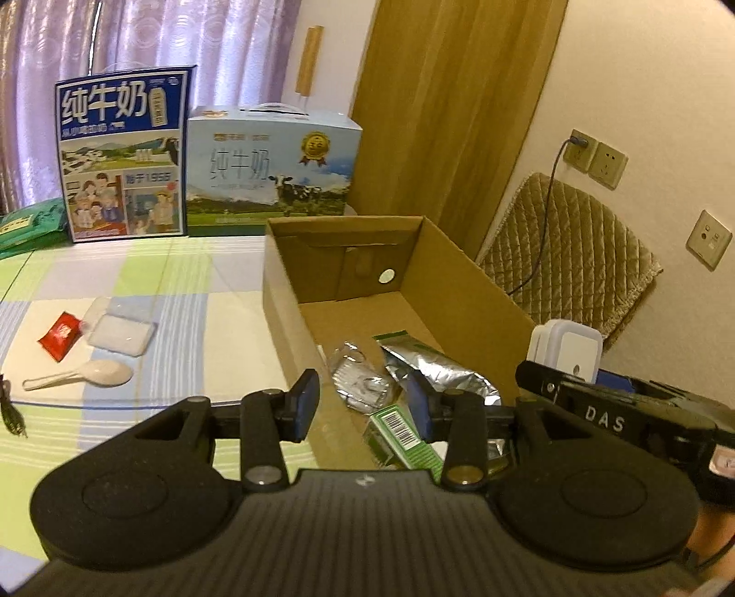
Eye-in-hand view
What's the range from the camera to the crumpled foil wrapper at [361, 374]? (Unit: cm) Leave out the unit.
35.2
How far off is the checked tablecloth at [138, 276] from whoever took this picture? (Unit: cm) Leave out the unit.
41.7
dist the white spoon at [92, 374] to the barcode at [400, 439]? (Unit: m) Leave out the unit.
0.318
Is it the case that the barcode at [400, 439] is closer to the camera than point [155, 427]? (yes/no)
no
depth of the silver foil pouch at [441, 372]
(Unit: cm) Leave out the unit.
32.0
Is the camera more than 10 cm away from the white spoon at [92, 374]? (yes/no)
yes
